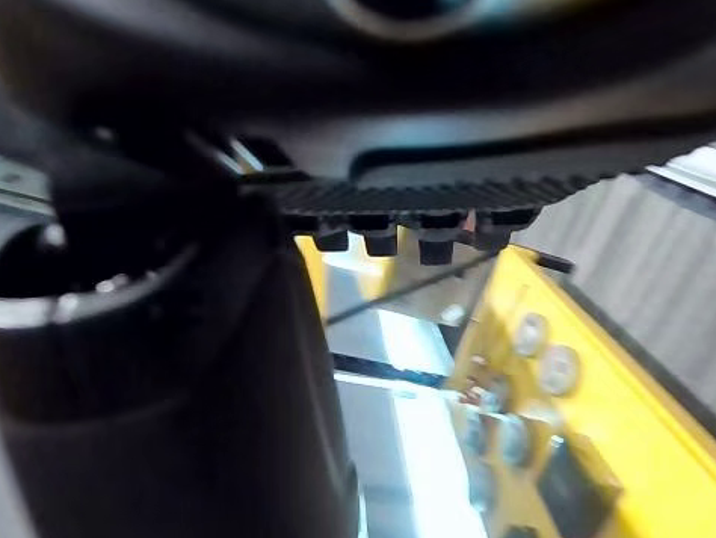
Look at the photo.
Input: What's the distance between the surface at [588, 180] and the surface at [500, 238]?
Output: 0.058m
Input: What's the distance between the surface at [98, 389] and the surface at [89, 354]?
Output: 0.004m
Input: What's the distance between the surface at [367, 166] and the surface at [307, 11]?
Output: 0.020m
Input: What's nearer the camera in this picture, the surface at [500, 238] or the surface at [588, 180]?
Output: the surface at [588, 180]
Input: Tell me the distance from the viewpoint to the surface at [307, 11].
Output: 0.048m
Input: please estimate depth for the surface at [98, 389]
Output: 0.049m
Input: How far into the scene is the surface at [367, 166], counting from the camera?
Output: 0.062m
Input: From this vantage point, how far off is the surface at [30, 398]?
Output: 0.049m
